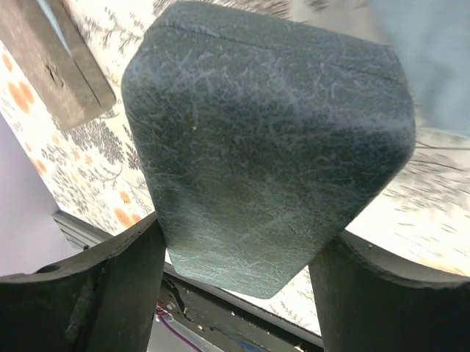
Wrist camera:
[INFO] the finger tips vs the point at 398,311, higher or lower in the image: higher
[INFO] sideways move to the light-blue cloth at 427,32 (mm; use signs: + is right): 75
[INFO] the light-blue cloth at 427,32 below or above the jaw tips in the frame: above
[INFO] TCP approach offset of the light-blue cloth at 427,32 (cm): 3.3
